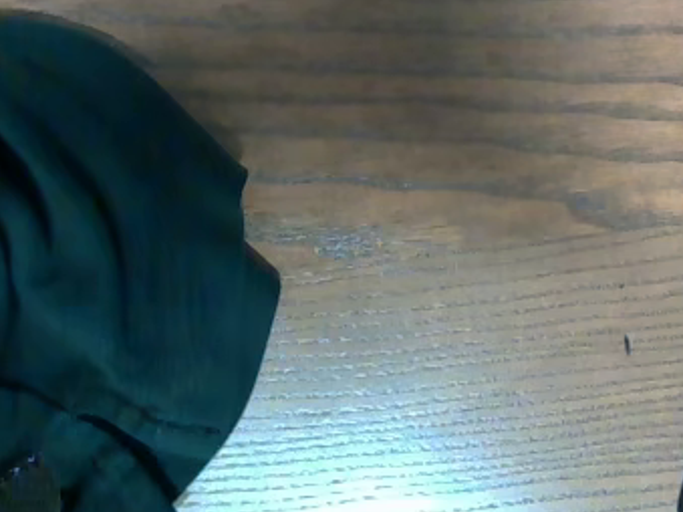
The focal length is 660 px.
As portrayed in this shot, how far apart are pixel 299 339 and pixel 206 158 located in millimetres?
61

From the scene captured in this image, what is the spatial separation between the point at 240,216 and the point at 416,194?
0.177 feet

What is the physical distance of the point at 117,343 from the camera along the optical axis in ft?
0.605

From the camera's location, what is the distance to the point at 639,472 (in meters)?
0.204

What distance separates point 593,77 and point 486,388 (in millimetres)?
104

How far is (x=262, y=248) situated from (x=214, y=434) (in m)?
0.057

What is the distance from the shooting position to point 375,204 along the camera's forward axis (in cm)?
20.2

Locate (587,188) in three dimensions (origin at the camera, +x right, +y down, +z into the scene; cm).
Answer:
(7.8, -2.1, 20.4)

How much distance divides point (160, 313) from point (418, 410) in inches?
3.25

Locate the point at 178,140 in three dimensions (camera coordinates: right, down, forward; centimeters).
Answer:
(-4.8, -3.4, 19.2)

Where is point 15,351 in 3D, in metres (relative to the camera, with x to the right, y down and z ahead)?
(-0.091, 0.027, 0.184)

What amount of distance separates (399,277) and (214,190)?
62mm

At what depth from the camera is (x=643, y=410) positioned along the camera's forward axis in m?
0.205

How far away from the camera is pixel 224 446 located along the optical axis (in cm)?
20.0

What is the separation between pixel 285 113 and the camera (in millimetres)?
201

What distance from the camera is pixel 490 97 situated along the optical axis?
203mm

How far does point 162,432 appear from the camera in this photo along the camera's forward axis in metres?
0.193

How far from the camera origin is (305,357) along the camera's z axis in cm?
20.1
